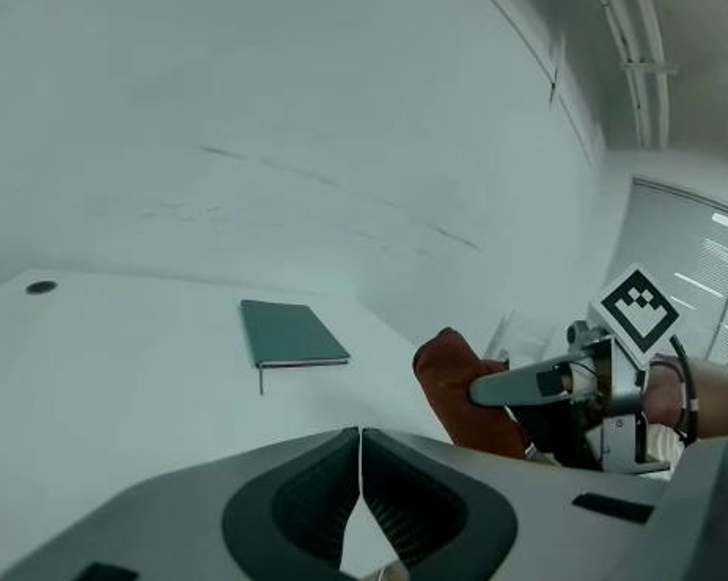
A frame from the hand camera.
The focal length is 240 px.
In this image, the depth of pixel (400,275) is roughly 83.8 cm.
The camera sees pixel (557,283) at a depth of 168.3 cm.
Relative to the camera, pixel (422,109) sits at a depth of 67.3 cm.
The z-distance from the camera to pixel (239,126) is 47.3 cm.
From the lens, pixel (483,429) is about 16.6 cm away.
Looking through the camera, pixel (444,239) is about 88.9 cm away.
